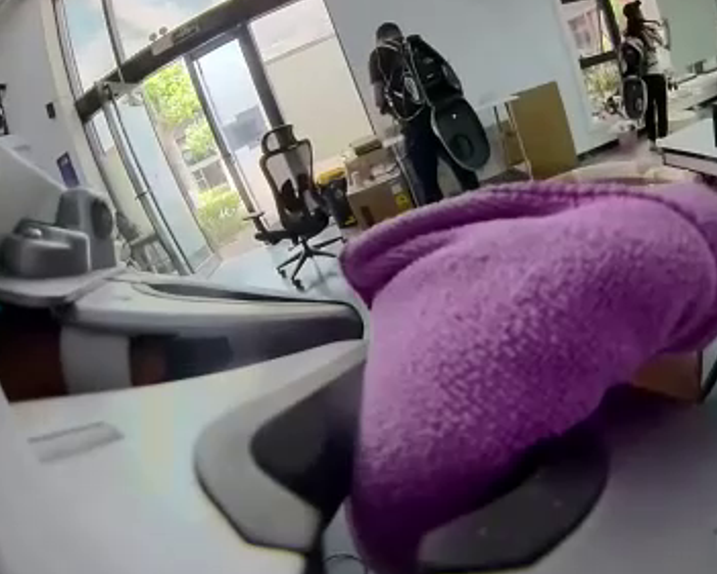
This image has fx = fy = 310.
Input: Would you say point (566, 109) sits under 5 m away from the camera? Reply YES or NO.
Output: YES.
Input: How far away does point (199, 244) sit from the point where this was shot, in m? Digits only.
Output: 3.69
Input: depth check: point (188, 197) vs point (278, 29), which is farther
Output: point (188, 197)
